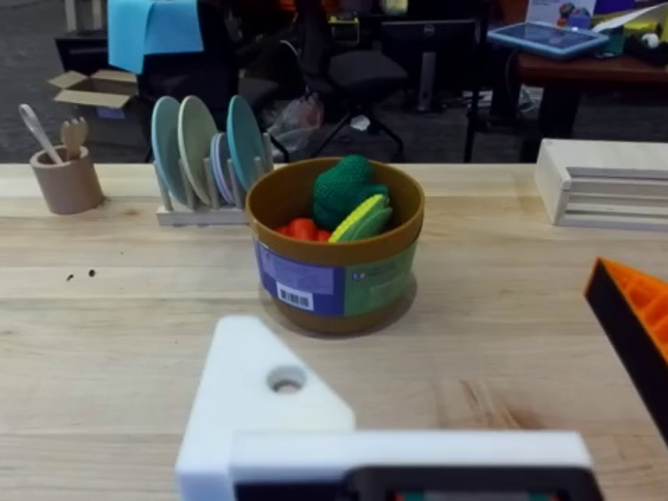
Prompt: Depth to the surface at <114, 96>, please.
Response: Depth: 108.6 in.

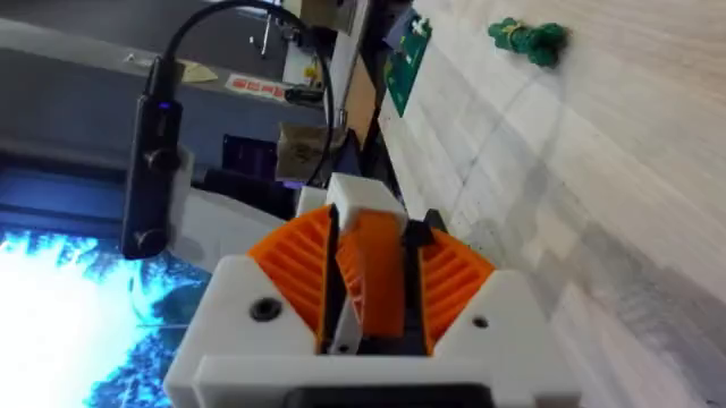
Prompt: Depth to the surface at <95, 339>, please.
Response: Depth: 122.7 in.

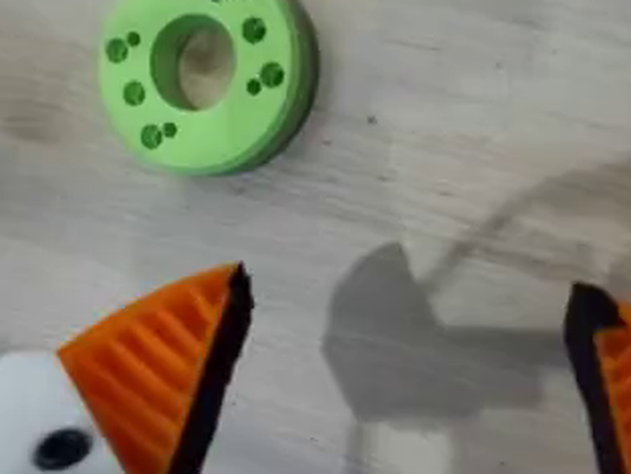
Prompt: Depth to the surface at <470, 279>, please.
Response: Depth: 11.2 in.

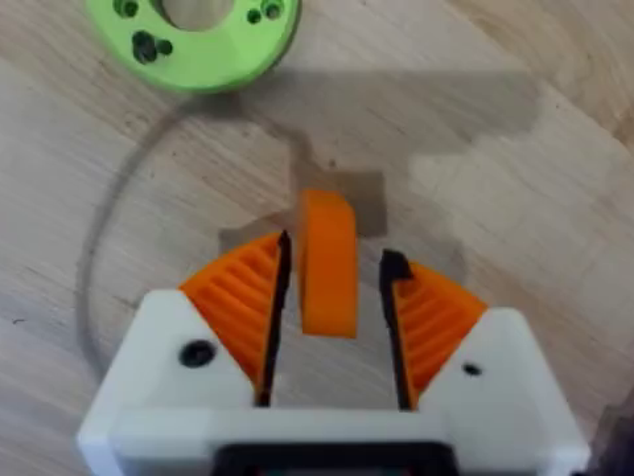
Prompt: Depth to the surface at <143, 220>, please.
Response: Depth: 9.5 in.

